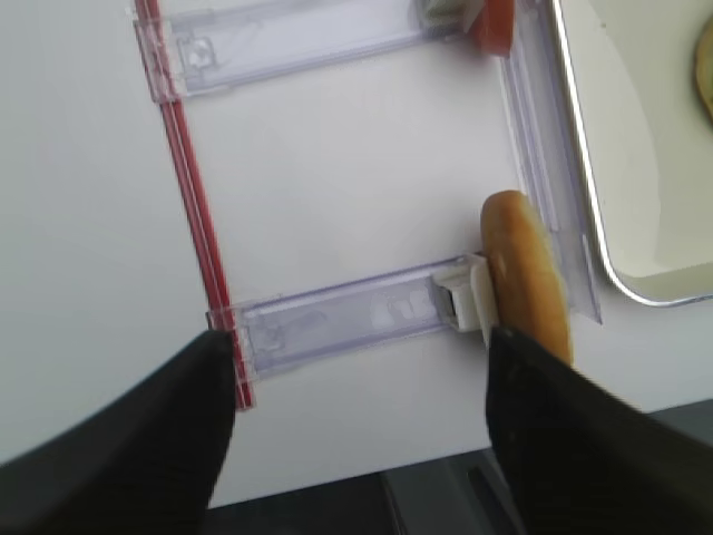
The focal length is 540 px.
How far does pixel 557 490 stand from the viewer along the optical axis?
0.277 ft

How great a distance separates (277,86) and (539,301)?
161mm

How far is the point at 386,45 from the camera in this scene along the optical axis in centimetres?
26.6

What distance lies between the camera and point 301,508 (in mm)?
286

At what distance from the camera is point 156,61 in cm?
26.4

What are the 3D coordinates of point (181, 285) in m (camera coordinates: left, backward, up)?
(0.088, -0.271, -0.022)

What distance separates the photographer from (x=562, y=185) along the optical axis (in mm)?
268

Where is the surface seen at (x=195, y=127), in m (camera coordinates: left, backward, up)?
(0.079, -0.267, 0.056)

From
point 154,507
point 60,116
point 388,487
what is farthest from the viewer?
point 388,487

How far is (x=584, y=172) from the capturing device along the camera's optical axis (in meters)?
0.255

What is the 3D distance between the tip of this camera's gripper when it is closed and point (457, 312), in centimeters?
11.9

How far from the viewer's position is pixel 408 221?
0.272 meters

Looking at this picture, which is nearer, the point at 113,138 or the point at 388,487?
the point at 113,138

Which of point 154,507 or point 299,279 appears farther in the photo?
point 299,279

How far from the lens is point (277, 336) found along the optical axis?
0.900 ft

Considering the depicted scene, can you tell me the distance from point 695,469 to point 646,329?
0.238 metres

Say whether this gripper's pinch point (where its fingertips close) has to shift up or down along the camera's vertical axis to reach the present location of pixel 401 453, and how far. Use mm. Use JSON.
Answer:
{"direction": "down", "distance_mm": 80}

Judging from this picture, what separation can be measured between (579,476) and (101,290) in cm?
25.0

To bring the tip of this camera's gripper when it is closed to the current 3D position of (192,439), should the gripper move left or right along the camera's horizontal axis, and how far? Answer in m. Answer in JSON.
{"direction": "left", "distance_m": 0.029}

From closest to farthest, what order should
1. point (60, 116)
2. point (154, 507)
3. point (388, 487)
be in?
point (154, 507), point (60, 116), point (388, 487)

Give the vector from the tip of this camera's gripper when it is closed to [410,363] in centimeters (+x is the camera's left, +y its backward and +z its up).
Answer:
(-2.6, -15.6, -3.4)

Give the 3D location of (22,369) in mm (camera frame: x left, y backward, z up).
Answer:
(166, -273, -63)

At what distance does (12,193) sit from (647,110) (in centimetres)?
31.2

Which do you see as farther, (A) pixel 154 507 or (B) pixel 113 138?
(B) pixel 113 138

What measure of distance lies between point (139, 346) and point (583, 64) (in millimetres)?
258

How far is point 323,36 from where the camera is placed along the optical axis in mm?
265

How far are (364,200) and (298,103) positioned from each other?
0.057 metres
